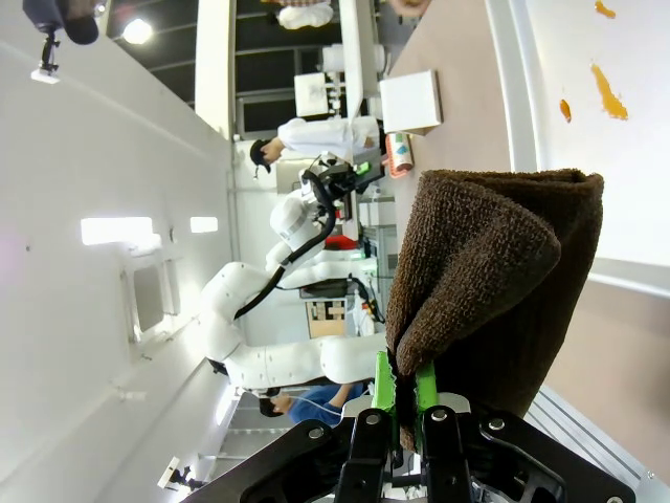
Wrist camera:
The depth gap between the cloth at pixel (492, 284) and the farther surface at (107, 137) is 2.32 m.
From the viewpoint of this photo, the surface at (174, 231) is 3.70 m away.
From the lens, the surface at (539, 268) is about 0.10 m away.
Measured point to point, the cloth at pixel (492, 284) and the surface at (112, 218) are 2.94 m apart.
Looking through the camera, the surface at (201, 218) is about 4.53 m away.
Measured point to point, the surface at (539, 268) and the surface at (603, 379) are 0.26 m apart.
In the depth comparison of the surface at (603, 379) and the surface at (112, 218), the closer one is the surface at (603, 379).
